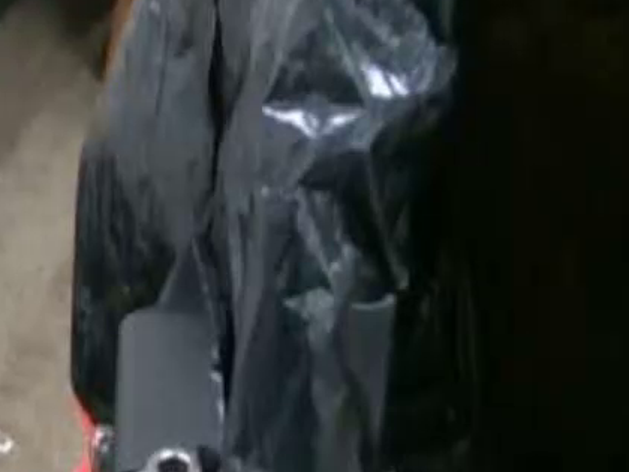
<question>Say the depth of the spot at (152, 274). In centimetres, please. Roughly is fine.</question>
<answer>12cm</answer>
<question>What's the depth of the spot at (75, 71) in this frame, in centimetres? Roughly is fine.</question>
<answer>122cm</answer>
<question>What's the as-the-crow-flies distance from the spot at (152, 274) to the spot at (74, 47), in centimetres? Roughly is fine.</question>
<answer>124cm</answer>
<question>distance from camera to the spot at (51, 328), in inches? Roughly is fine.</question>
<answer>33in</answer>
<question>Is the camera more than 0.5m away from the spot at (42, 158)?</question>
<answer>Yep</answer>
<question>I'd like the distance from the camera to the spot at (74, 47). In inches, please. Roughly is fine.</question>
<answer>50in</answer>
